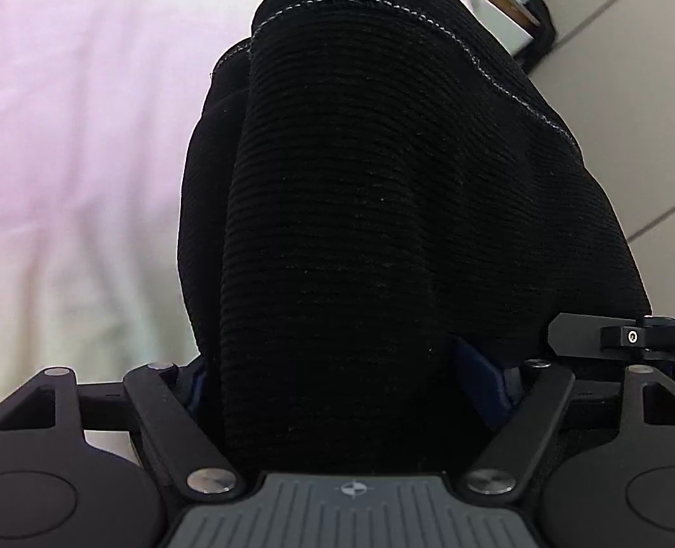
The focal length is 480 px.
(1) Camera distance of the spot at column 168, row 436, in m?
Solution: 0.074 m
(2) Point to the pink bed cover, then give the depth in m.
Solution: column 20, row 73, 0.235 m
